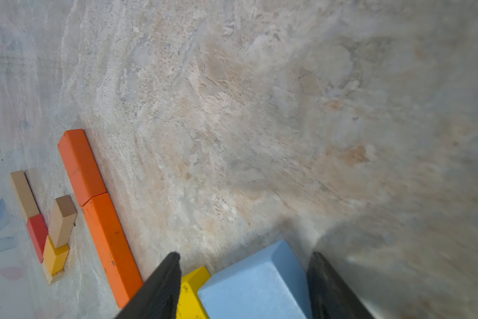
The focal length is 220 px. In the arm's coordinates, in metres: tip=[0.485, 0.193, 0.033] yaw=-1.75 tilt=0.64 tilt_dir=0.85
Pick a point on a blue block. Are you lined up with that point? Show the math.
Blue block: at (252, 293)
Going straight down, the gripper lands at: (249, 263)
Offset right in the picture ≈ 0.002 m
Offset up in the picture ≈ -0.012 m
Picture right, in the arm's axes = (cos(yaw), sin(yaw)) = (cos(-1.75), sin(-1.75)) = (-0.178, -0.984)
Picture up, in the arm's axes = (-sin(yaw), cos(yaw)) = (0.984, -0.178)
Move = offset right × picture right + offset up × picture up = 0.002 × (-0.178, -0.984) + (-0.012) × (0.984, -0.178) = (-0.012, 0.000) m
Target = tip + move = (0.485, 0.193) + (-0.012, 0.000) = (0.473, 0.193) m
Length of the move = √((-0.012)² + 0.000²) = 0.012 m
Lined up (within 0.02 m)? 0.012 < 0.02, so yes
